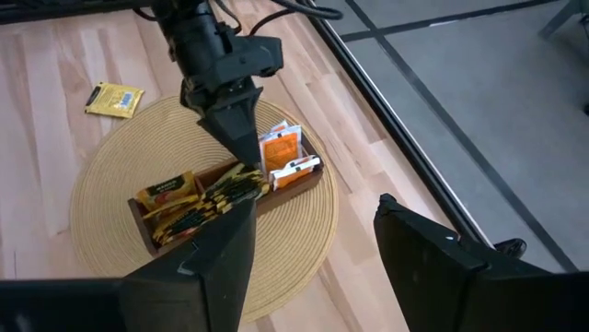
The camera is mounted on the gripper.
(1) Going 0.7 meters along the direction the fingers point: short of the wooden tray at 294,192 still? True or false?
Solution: False.
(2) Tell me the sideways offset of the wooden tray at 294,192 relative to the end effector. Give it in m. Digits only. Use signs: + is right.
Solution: -0.009
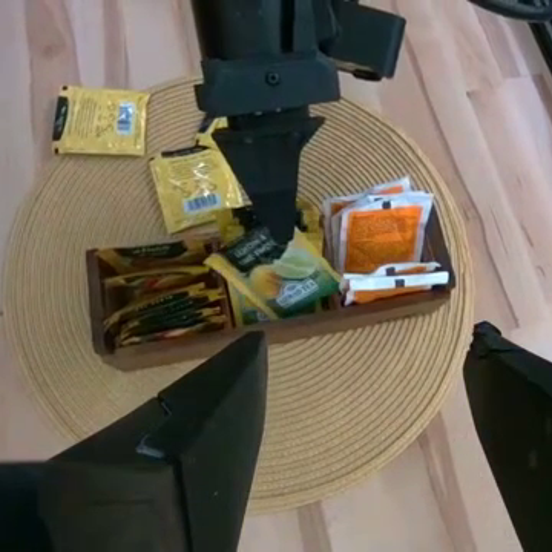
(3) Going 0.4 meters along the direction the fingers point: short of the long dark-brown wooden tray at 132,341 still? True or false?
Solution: False.
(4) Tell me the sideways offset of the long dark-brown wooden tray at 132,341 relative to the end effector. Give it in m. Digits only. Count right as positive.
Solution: -0.136
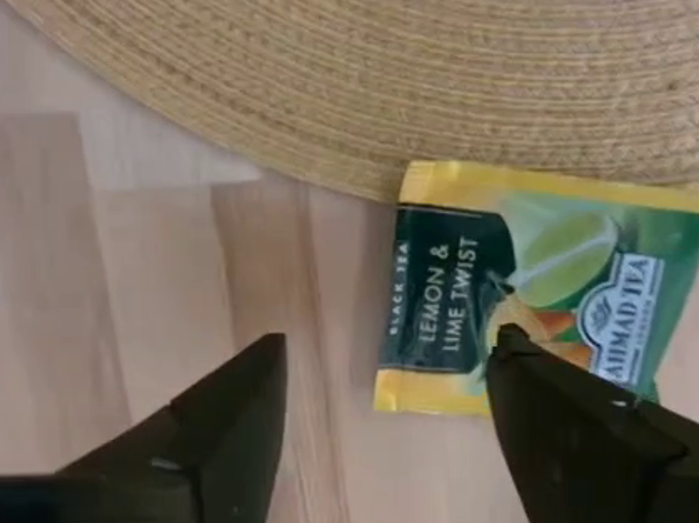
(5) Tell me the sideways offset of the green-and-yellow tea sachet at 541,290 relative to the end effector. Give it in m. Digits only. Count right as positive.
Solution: 0.037
